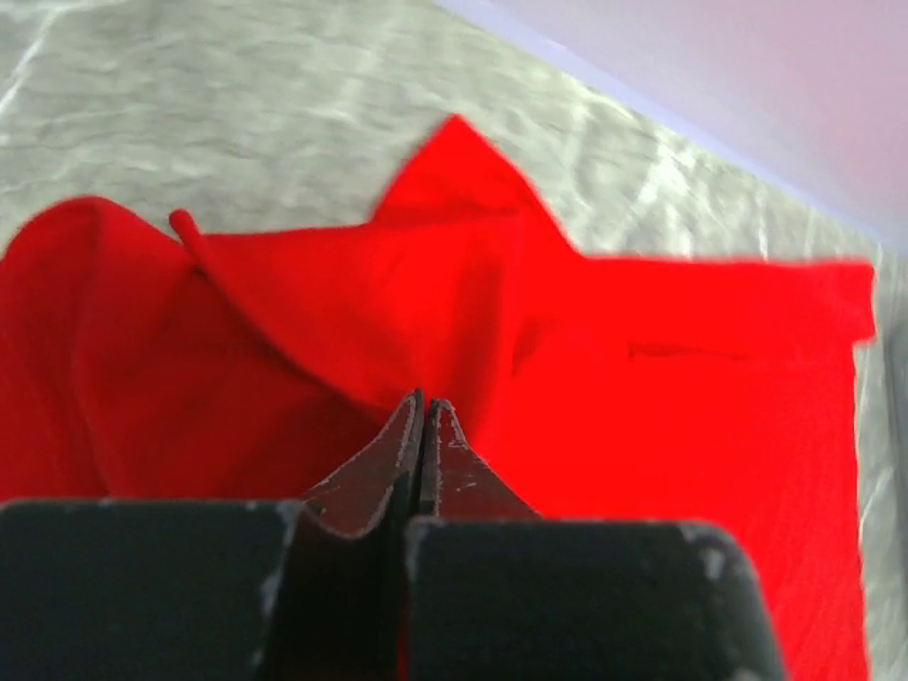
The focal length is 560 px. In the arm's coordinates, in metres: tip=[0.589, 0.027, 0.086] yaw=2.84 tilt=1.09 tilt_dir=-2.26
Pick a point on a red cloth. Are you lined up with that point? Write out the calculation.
Red cloth: pixel (681, 369)
Where the gripper would land, going straight down: (336, 403)
Offset right in the picture ≈ 0.221 m
Offset up in the picture ≈ 0.019 m
Picture right, in the arm's axes = (cos(yaw), sin(yaw)) = (cos(2.84), sin(2.84)) = (-0.955, 0.297)
Picture up, in the arm's axes = (-sin(yaw), cos(yaw)) = (-0.297, -0.955)
Move = offset right × picture right + offset up × picture up = 0.221 × (-0.955, 0.297) + 0.019 × (-0.297, -0.955) = (-0.217, 0.047) m
Target = tip + move = (0.589, 0.027) + (-0.217, 0.047) = (0.372, 0.074) m
Distance to move = √((-0.217)² + 0.047²) = 0.222 m
Lined up (within 0.02 m)? 0.222 ≥ 0.02, so no
